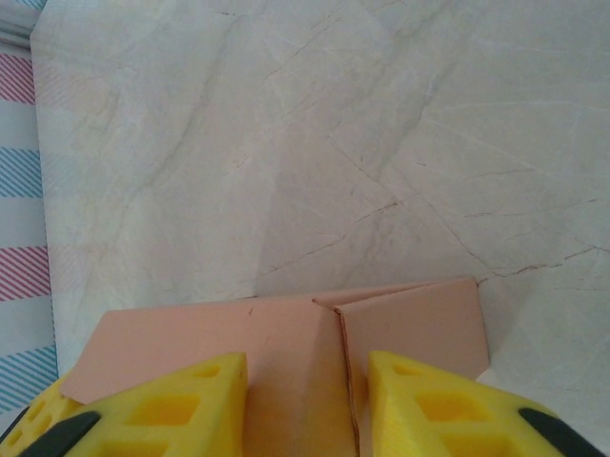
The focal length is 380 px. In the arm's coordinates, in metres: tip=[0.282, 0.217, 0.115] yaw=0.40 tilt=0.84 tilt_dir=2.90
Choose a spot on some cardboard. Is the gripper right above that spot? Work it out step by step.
Cardboard: at (306, 343)
Going straight down, the gripper lands at: (306, 370)
Error right in the image ≈ 0.002 m
Error up in the image ≈ 0.007 m
Image right, in the arm's axes = (cos(yaw), sin(yaw)) = (cos(0.40), sin(0.40)) = (0.921, 0.389)
Image up, in the arm's axes = (-sin(yaw), cos(yaw)) = (-0.389, 0.921)
Move = error right × image right + error up × image up = 0.002 × (0.921, 0.389) + 0.007 × (-0.389, 0.921) = (-0.001, 0.007) m
Target = tip + move = (0.282, 0.217) + (-0.001, 0.007) = (0.281, 0.224) m
Distance to move = √((-0.001)² + 0.007²) = 0.007 m
Lined up (within 0.02 m)? 0.007 < 0.02, so yes
